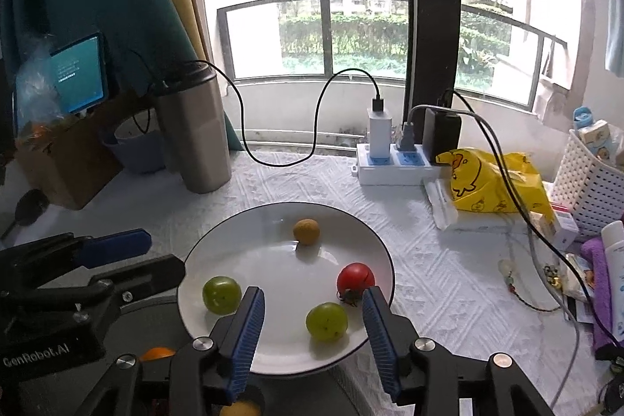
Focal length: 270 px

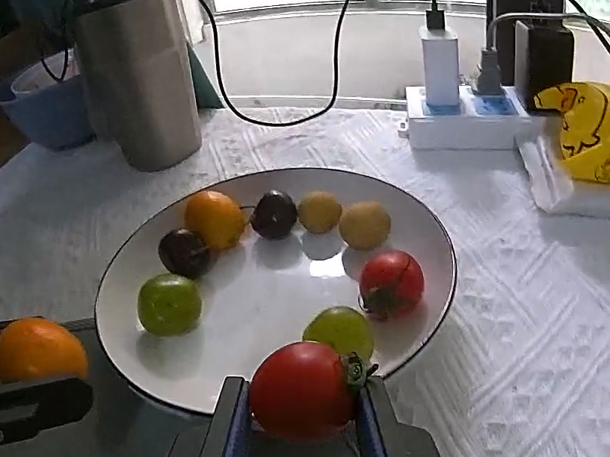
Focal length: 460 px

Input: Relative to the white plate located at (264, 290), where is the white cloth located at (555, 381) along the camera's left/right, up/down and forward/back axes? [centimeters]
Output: Right 13.2 centimeters; down 3.9 centimeters; back 6.4 centimeters
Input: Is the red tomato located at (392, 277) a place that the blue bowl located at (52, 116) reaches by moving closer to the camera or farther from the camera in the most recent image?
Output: Closer
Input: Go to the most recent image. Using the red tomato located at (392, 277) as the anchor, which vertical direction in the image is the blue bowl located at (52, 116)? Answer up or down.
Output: Up
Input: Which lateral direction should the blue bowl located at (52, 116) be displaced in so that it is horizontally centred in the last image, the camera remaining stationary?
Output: Right
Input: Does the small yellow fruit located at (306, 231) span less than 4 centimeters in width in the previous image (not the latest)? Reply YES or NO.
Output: YES
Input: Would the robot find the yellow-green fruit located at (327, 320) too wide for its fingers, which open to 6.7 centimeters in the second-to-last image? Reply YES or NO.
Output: NO
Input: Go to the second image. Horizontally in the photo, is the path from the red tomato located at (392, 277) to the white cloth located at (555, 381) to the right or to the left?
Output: Right
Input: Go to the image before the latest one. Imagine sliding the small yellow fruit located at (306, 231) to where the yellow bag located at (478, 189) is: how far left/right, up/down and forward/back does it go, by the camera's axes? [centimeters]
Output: Right 17.7 centimeters; up 4.1 centimeters; back 1.6 centimeters
